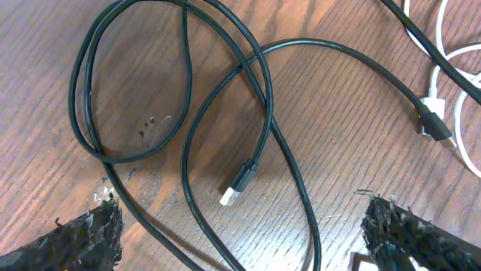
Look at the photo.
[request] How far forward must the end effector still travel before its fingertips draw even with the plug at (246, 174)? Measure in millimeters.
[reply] 64
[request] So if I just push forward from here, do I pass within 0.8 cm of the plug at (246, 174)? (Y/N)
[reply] N.
